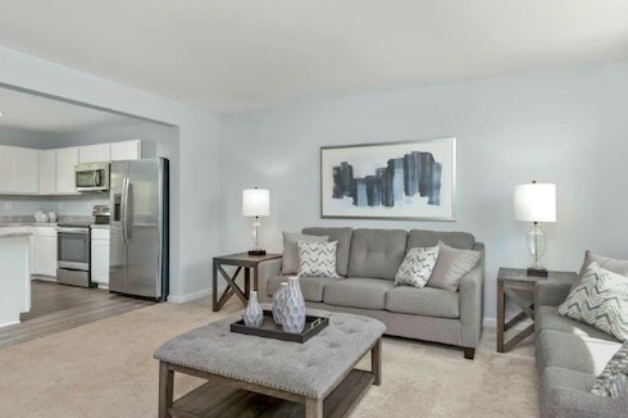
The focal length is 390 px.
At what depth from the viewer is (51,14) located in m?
2.55

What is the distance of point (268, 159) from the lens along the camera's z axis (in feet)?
16.2

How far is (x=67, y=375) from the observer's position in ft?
8.83

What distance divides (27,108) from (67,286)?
2506 millimetres

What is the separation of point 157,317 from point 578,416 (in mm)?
3883

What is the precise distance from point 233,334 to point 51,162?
5737mm

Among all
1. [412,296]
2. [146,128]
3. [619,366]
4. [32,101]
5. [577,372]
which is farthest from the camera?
[146,128]

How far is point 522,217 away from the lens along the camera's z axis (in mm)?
3110

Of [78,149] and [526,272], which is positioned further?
[78,149]

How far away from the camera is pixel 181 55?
3.21 meters

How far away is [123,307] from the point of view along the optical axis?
180 inches

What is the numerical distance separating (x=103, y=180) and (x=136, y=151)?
758 mm

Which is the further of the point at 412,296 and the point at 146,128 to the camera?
the point at 146,128

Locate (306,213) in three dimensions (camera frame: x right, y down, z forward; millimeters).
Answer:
(-79, 53, 4664)

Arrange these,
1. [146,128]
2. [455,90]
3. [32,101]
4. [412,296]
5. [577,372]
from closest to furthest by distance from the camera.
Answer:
[577,372] → [412,296] → [455,90] → [32,101] → [146,128]

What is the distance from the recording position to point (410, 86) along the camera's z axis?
400cm

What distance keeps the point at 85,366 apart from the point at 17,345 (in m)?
0.92

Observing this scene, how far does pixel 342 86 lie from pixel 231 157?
6.24ft

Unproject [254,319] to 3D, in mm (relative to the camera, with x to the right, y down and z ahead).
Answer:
(-336, 629, 2239)

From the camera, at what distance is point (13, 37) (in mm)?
2898

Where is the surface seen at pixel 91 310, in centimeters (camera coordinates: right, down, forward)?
(-244, 112, 439)

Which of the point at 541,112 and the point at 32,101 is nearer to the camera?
the point at 541,112

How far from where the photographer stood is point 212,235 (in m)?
5.24
